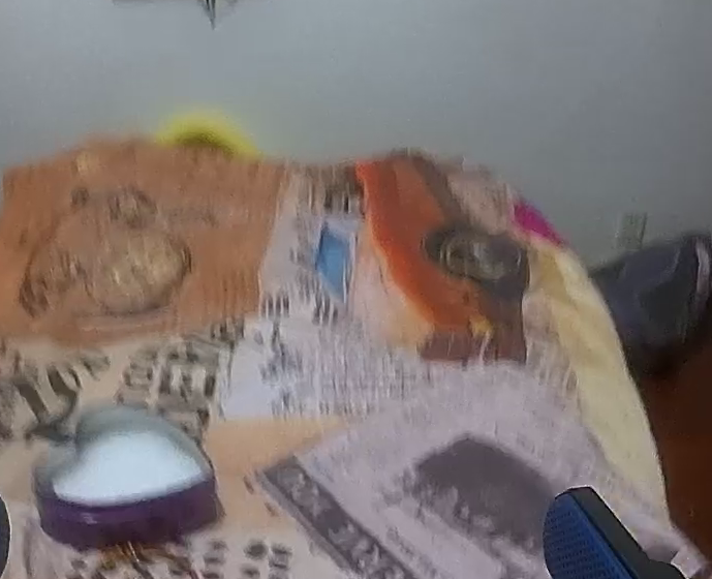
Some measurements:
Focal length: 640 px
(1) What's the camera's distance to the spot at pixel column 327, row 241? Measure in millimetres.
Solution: 819 mm
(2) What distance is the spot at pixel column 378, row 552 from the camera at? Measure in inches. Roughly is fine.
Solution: 12 in
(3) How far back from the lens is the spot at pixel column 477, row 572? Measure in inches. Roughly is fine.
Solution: 12 in
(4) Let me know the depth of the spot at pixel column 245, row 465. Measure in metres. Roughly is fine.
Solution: 0.38 m
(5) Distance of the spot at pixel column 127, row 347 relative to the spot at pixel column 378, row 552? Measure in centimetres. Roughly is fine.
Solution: 31 cm
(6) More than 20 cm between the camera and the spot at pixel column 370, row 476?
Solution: yes
